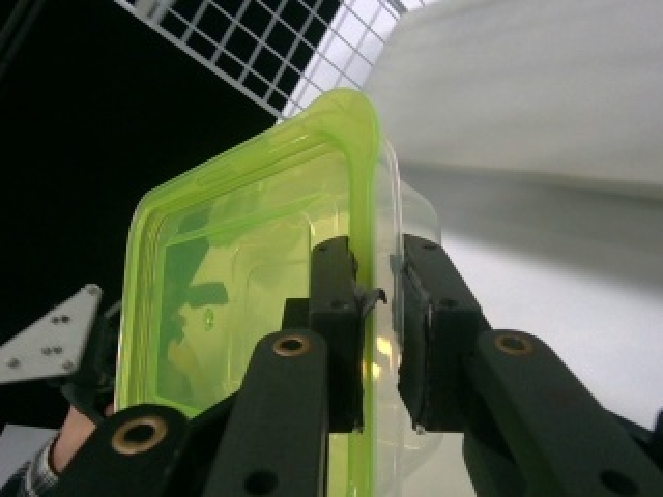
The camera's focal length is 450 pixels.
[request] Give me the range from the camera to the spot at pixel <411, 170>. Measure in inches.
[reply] roughly 13.1 inches
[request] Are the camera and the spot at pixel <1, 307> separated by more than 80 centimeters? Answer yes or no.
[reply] yes
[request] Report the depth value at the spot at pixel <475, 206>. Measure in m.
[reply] roughly 0.270 meters
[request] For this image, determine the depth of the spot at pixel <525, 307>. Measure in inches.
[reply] roughly 8.6 inches
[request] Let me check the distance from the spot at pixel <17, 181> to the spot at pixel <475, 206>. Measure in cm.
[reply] roughly 110.1 centimeters
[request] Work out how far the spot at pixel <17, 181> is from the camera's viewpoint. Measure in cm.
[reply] roughly 101.8 centimeters
